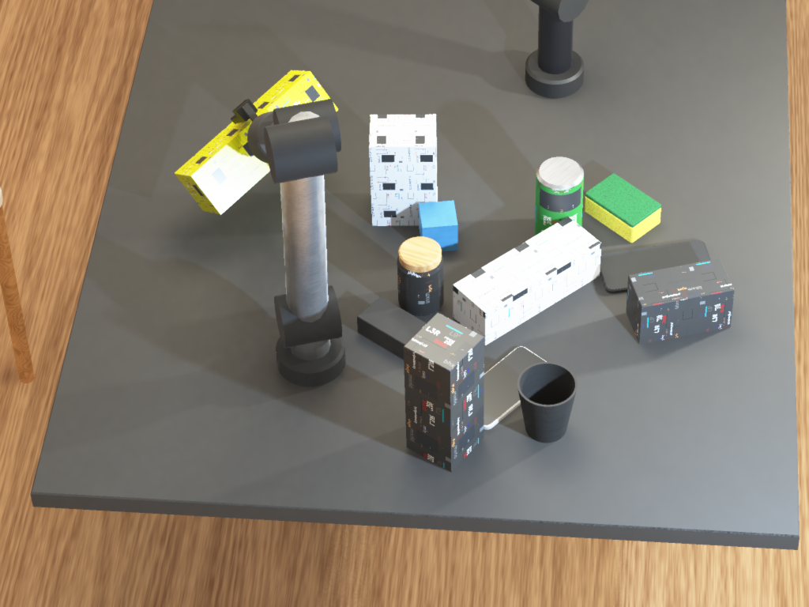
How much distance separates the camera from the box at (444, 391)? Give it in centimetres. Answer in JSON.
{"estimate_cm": 315}
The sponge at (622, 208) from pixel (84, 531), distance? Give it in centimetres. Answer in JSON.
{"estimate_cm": 121}
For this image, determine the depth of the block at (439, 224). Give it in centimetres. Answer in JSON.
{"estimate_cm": 351}
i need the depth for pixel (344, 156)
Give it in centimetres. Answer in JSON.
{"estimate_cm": 368}
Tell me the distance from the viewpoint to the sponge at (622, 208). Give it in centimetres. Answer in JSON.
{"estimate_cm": 354}
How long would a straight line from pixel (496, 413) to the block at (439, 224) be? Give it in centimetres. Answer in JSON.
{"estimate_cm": 33}
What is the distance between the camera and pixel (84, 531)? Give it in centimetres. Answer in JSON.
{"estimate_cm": 423}
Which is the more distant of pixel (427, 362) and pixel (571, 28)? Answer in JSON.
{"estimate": "pixel (571, 28)"}
